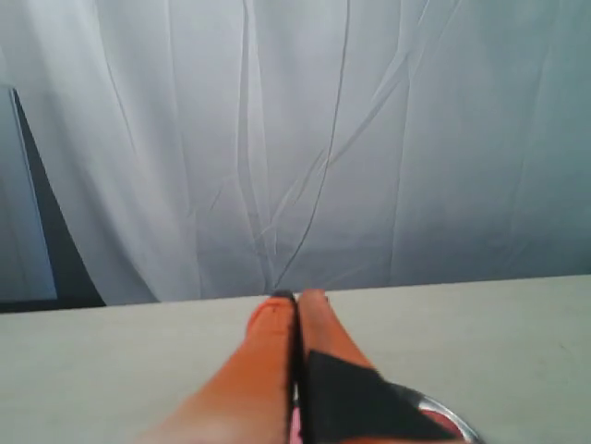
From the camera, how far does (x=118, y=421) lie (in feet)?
1.832

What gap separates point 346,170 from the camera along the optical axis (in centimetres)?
89.5

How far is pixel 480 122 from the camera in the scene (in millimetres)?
879

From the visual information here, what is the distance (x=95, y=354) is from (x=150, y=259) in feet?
0.938

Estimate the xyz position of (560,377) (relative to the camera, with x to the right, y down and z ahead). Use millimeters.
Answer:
(376, 249, 649)

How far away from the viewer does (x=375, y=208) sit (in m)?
0.937

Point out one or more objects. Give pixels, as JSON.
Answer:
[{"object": "dark upright strip", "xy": [61, 239]}]

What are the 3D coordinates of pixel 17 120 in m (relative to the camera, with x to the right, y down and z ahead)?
(-0.587, -0.171, 0.975)

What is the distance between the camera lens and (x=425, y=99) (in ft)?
2.789

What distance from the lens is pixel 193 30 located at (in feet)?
2.494

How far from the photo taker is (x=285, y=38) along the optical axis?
780 millimetres

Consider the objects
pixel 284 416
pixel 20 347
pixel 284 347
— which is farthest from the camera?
pixel 20 347

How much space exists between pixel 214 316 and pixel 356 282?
1.232ft

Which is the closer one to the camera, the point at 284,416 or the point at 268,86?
the point at 284,416

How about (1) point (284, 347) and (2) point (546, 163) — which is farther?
(2) point (546, 163)

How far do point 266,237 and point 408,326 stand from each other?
0.337 meters

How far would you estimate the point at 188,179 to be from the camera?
0.869 meters

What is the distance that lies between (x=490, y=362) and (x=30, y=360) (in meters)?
0.663
